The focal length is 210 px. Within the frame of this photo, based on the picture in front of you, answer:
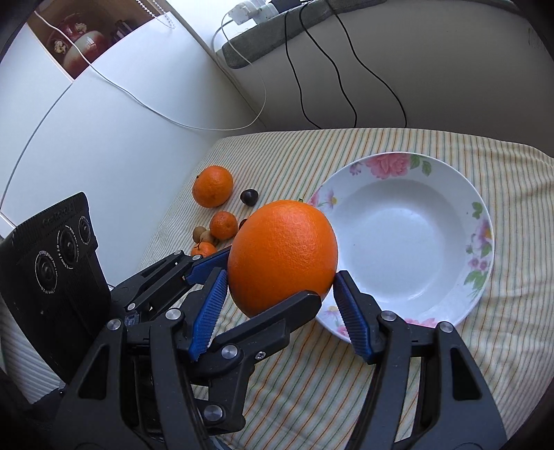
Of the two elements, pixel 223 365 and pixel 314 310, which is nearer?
pixel 223 365

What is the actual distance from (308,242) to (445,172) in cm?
15.0

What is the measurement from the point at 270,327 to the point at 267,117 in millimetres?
584

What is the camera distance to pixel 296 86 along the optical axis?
40.9 cm

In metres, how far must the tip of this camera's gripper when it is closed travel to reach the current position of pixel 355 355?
0.093

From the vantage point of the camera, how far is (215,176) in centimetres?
30.9

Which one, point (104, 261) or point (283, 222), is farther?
point (104, 261)

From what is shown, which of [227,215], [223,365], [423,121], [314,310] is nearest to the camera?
[223,365]

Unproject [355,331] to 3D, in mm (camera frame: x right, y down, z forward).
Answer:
(33, 48, 77)

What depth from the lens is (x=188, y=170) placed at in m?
0.476

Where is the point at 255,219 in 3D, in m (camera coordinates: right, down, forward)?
(-0.013, 0.001, 0.118)

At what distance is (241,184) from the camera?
0.343 m

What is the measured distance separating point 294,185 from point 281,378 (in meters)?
0.225

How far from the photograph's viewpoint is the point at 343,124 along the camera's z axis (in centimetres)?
44.3

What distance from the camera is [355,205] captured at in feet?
0.652

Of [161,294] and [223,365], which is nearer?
[223,365]

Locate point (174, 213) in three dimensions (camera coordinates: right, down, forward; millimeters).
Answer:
(-223, -12, 421)

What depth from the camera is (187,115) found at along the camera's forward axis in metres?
0.439

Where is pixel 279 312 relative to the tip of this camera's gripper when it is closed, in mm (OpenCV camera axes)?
(0, 3, -45)

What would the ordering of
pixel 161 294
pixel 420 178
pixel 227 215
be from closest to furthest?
1. pixel 161 294
2. pixel 420 178
3. pixel 227 215

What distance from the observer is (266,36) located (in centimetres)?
32.2

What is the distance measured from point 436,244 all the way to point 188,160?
0.506 m

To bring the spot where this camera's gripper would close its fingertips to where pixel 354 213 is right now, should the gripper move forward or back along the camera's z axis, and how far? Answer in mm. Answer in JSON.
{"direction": "forward", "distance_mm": 69}

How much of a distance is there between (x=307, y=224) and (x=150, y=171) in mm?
435

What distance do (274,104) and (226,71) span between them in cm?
17.0

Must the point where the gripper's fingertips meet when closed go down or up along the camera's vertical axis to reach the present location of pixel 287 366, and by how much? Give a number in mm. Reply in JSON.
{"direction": "down", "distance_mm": 96}

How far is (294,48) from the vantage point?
0.322 m
